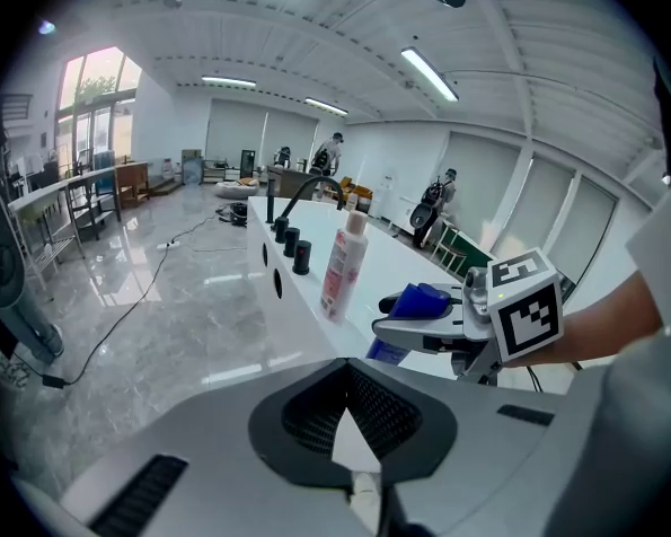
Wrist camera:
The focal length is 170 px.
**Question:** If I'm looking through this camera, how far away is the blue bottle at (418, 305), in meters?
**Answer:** 0.170 m

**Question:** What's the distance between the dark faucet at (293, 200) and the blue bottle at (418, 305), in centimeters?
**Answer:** 60.8 cm

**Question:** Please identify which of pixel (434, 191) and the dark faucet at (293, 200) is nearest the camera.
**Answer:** the dark faucet at (293, 200)

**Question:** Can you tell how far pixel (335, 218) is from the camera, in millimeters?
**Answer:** 1105 mm

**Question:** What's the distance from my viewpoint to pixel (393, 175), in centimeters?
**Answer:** 390.9 cm

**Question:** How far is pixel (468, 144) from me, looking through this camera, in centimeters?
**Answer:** 242.7 cm

